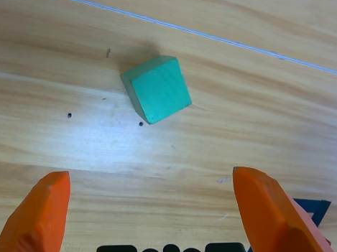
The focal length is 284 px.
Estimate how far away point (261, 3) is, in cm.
25.4
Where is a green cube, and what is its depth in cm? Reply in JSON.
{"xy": [156, 87], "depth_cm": 22.0}
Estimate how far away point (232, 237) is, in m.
0.362
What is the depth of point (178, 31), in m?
0.246
